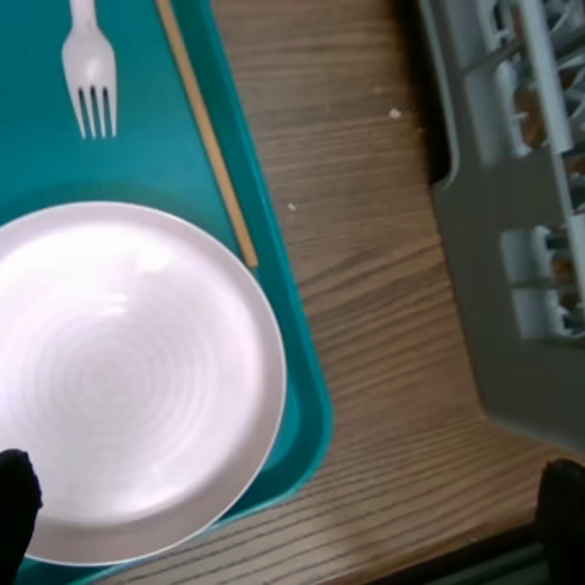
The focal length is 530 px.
the thin wooden stick distance from lens ... 28cm
left or right from the jaws to the white bowl at (95, 350) ... left
TCP to the white bowl at (95, 350) along tool axis ... 17cm
in-plane offset from the tool axis to the thin wooden stick ... 6cm left and 8cm up
